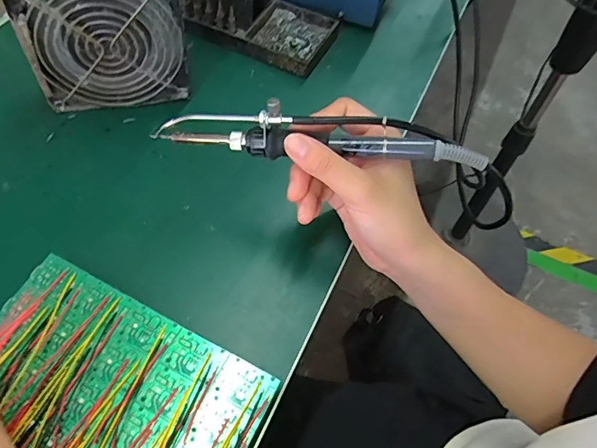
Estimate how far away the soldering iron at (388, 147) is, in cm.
29.9
